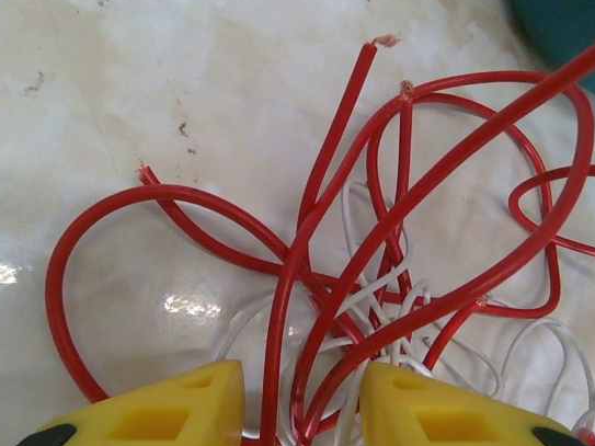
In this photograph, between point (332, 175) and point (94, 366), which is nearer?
point (94, 366)

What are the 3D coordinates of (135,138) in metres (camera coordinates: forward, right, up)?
(0.106, -0.040, 0.021)

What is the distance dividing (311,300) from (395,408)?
1.93 inches

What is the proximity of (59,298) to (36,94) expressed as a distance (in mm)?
47

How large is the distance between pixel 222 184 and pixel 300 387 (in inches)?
2.12

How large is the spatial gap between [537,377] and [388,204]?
0.08 metres

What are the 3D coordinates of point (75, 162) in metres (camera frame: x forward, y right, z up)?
(0.099, -0.051, 0.014)

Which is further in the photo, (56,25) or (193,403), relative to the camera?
(56,25)

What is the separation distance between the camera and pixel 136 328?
9.9 centimetres

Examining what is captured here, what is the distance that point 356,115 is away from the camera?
0.13 metres

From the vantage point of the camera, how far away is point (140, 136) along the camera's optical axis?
0.11m

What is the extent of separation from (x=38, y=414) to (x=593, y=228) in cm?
19.7

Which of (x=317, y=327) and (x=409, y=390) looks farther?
(x=317, y=327)

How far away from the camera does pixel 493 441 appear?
0.200 ft

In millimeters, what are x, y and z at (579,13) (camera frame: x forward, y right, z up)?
(147, 97, 72)

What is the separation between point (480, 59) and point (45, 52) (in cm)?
14.3

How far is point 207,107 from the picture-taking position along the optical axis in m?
0.11

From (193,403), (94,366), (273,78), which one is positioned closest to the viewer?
(193,403)

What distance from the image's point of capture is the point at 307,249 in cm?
11.8

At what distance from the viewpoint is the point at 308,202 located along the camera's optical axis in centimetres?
11.9

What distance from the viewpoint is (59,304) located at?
90mm

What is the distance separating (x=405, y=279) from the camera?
123mm

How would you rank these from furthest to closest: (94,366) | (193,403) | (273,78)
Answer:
(273,78)
(94,366)
(193,403)
